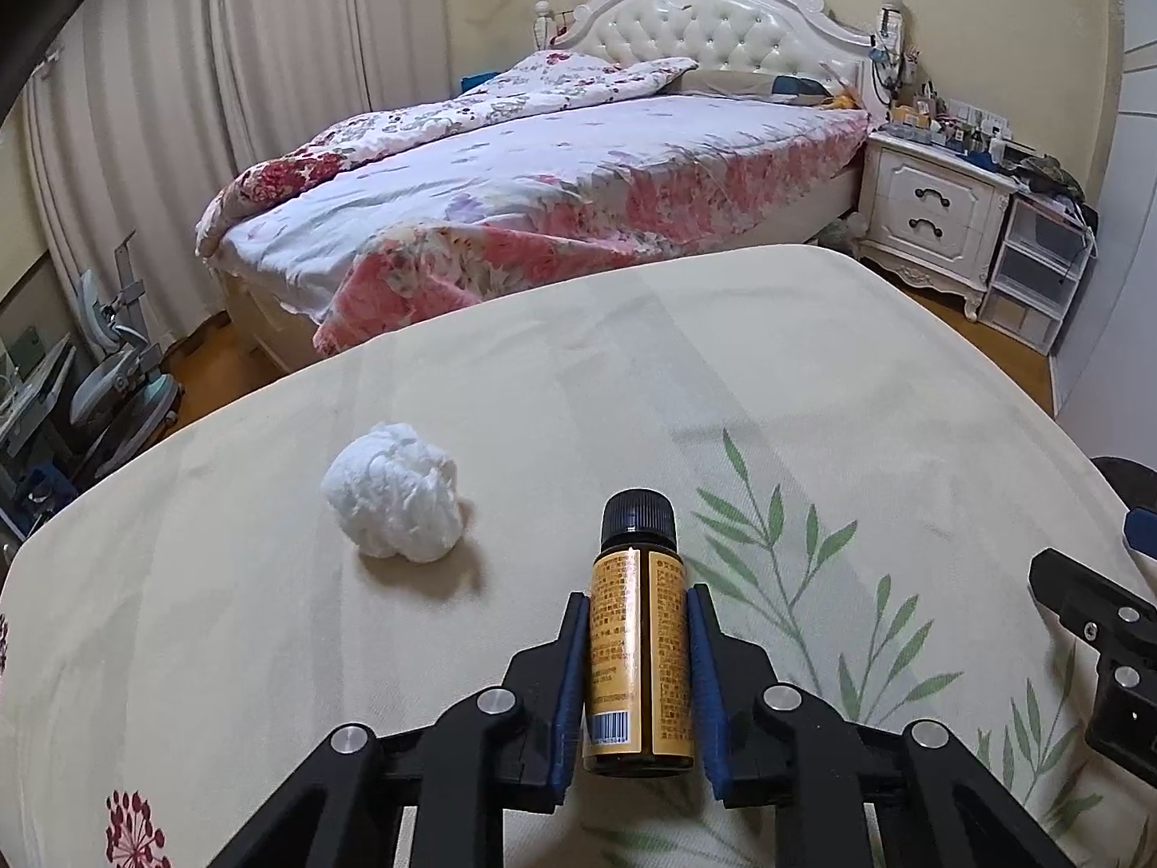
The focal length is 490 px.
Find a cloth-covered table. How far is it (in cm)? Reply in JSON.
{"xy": [871, 365], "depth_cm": 20.1}
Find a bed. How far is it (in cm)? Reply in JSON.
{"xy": [551, 173], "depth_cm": 50.8}
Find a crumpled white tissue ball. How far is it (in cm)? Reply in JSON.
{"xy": [395, 503], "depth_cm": 12.6}
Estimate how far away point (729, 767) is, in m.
0.063
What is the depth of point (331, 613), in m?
0.135
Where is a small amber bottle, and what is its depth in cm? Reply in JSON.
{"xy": [641, 653], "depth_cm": 9.5}
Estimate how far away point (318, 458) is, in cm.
18.2
